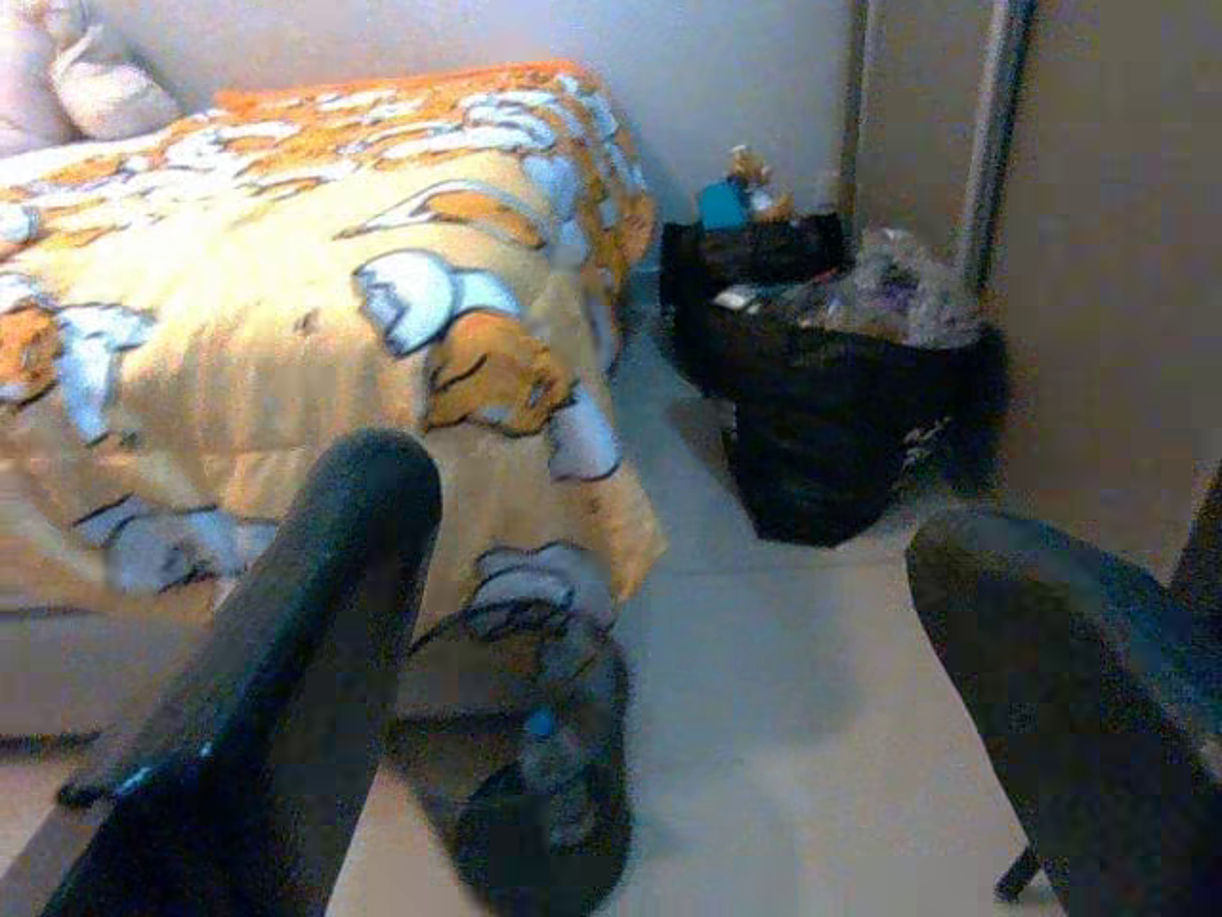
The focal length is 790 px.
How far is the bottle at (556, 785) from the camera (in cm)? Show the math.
Actual span ≈ 13.7 cm
Edges: (543, 709), (566, 844)
Span in the image = √((566 - 543)² + (844 - 709)²) = 137 px
Depth = focal length · actual span / span in the image = 790 · 13.7 / 137 = 79.0 cm
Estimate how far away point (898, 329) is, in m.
1.191
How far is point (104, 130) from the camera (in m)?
1.655
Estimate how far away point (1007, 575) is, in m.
0.083
